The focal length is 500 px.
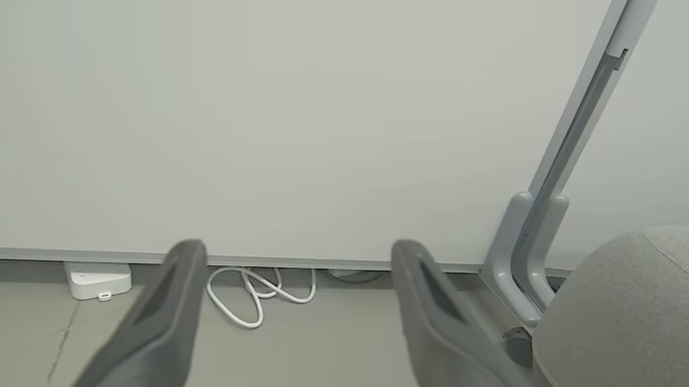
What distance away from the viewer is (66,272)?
785mm

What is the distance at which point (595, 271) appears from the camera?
2.059ft

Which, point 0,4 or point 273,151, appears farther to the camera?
point 273,151

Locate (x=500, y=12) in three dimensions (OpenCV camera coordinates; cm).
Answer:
(21.7, -25.3, 71.8)

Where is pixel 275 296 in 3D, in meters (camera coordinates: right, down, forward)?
(-0.122, 0.182, 0.860)

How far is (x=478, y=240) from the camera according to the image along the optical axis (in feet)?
3.03

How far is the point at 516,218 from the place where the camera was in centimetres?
91.1

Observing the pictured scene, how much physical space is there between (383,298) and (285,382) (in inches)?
11.16

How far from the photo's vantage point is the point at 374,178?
0.80 m

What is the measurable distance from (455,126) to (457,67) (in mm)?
93

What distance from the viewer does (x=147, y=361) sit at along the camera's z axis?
72 mm

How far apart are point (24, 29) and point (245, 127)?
0.29 meters

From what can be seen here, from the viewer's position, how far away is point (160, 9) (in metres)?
0.61

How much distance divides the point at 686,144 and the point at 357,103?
0.63 meters

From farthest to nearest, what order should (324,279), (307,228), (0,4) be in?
(324,279) → (307,228) → (0,4)

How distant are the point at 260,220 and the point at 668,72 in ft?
2.30

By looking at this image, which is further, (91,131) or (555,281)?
(555,281)

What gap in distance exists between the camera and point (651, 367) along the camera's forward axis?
0.52 m

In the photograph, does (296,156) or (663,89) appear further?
(663,89)

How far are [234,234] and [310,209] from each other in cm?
12.9

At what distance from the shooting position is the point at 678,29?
79.8cm

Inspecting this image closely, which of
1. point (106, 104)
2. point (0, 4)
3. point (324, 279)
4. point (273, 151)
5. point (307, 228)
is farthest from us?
point (324, 279)

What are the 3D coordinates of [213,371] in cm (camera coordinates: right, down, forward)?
(-18.7, 25.5, 68.5)
